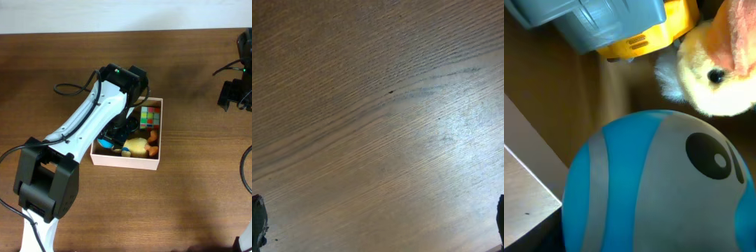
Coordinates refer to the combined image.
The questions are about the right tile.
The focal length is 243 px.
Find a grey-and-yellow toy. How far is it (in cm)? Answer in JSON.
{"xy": [593, 13], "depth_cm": 7.6}
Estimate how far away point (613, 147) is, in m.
0.071
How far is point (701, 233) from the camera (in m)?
0.061
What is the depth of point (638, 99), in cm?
18.1
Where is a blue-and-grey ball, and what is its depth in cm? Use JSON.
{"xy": [660, 185], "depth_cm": 6.4}
